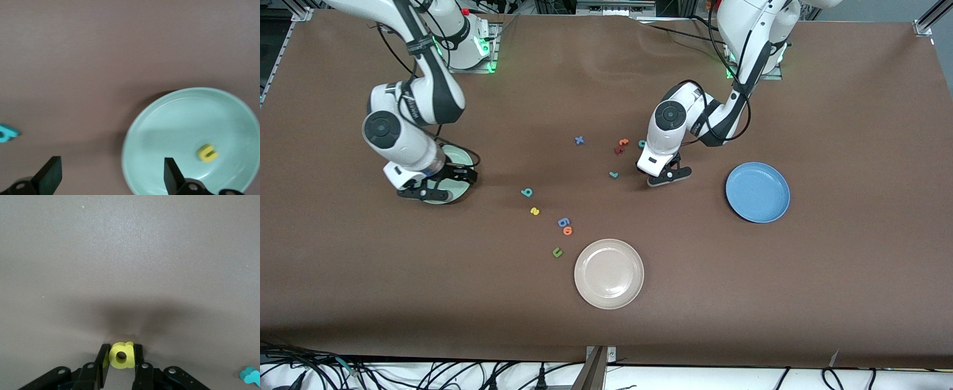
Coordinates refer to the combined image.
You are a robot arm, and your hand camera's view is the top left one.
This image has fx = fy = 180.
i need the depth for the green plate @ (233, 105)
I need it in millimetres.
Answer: It's roughly 245 millimetres from the lens.
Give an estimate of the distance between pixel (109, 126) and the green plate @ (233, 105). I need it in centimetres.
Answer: It comes to 18 centimetres.
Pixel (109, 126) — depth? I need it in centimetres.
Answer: Around 26 centimetres.
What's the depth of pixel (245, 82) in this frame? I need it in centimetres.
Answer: About 26 centimetres.
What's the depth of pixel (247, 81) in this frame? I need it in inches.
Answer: Maybe 10 inches.
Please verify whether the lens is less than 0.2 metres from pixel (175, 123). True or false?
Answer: false
